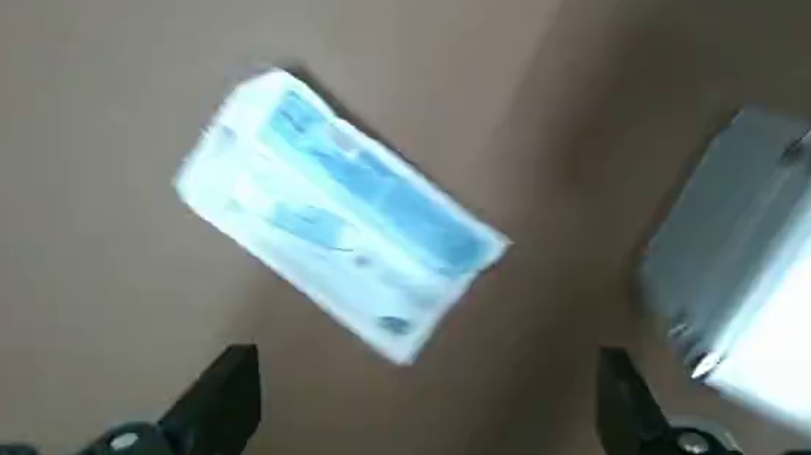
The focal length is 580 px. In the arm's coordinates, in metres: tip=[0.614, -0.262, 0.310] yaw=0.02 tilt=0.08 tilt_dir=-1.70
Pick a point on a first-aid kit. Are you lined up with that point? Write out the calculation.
First-aid kit: at (792, 279)
Where the gripper would land: (462, 154)
Offset right in the image: about 0.184 m
Offset up in the image: about -0.043 m
Image right, in the arm's axes = (cos(yaw), sin(yaw)) = (cos(0.02), sin(0.02)) = (1.000, 0.020)
Image up, in the arm's axes = (-sin(yaw), cos(yaw)) = (-0.020, 1.000)
Move = offset right * image right + offset up * image up = 0.184 * (1.000, 0.020) + (-0.043) * (-0.020, 1.000) = (0.185, -0.039) m
Target = tip + move = (0.614, -0.262) + (0.185, -0.039) = (0.799, -0.301) m
Distance to move = sqrt(0.185^2 + (-0.039)^2) = 0.189 m
Lined up (within 0.02 m)? 0.189 >= 0.02, so no
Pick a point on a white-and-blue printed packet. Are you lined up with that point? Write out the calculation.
White-and-blue printed packet: at (341, 213)
Where the gripper would land: (462, 154)
Offset right in the image: about -0.097 m
Offset up in the image: about -0.046 m
Image right, in the arm's axes = (cos(yaw), sin(yaw)) = (cos(0.02), sin(0.02)) = (1.000, 0.020)
Image up, in the arm's axes = (-sin(yaw), cos(yaw)) = (-0.020, 1.000)
Move = offset right * image right + offset up * image up = -0.097 * (1.000, 0.020) + (-0.046) * (-0.020, 1.000) = (-0.096, -0.048) m
Target = tip + move = (0.614, -0.262) + (-0.096, -0.048) = (0.518, -0.310) m
Distance to move = sqrt((-0.096)^2 + (-0.048)^2) = 0.107 m
Lined up (within 0.02 m)? 0.107 >= 0.02, so no
